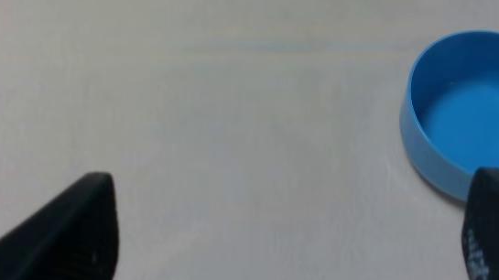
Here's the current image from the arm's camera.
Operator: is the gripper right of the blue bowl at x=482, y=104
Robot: no
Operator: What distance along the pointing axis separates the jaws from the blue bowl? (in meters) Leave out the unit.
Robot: 0.253
